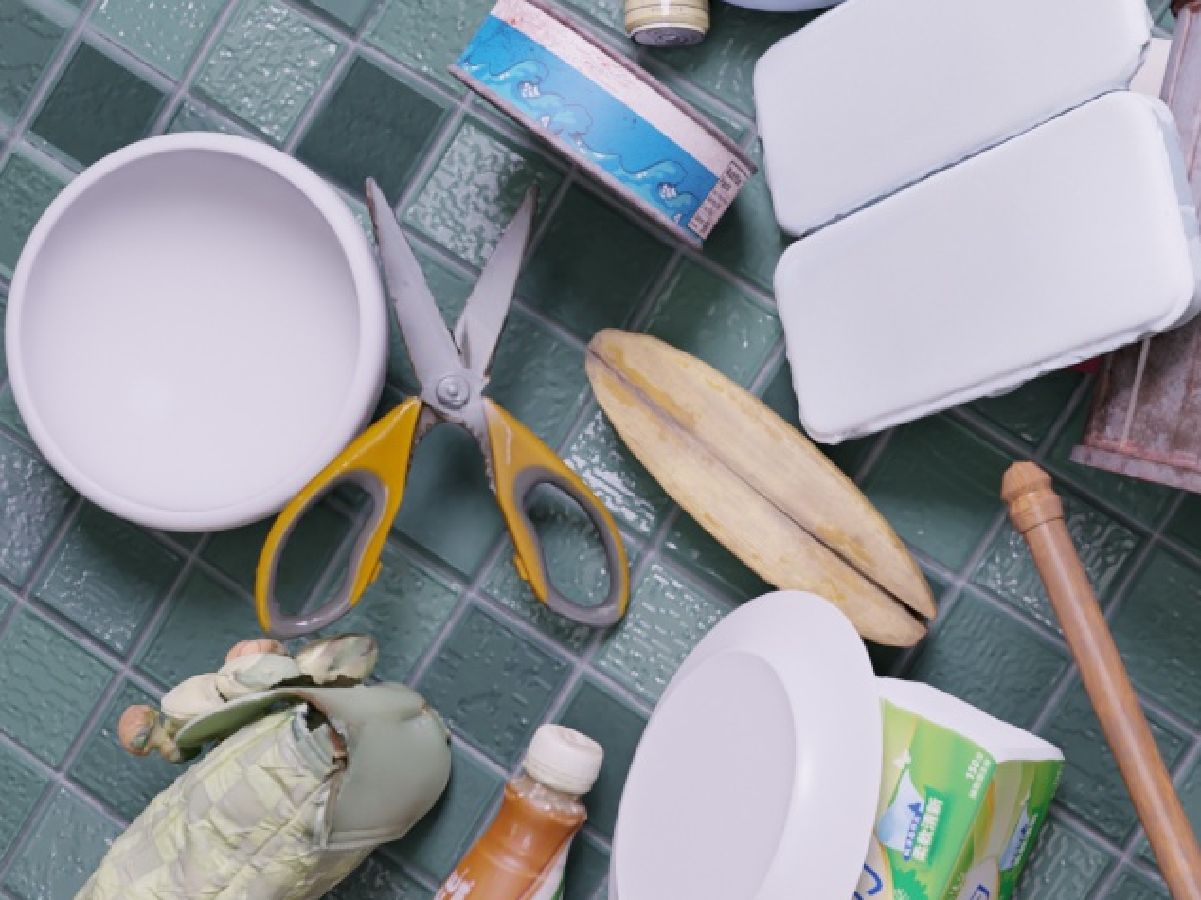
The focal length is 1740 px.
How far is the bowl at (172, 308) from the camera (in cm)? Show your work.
Opposite edges: (194, 132), (194, 532)
Actual span ≈ 18.2 cm
Apparent span = 532 - 132 = 400 px
Distance from the camera = focal length · actual span / apparent span = 1740 · 18.2 / 400 = 79.2 cm
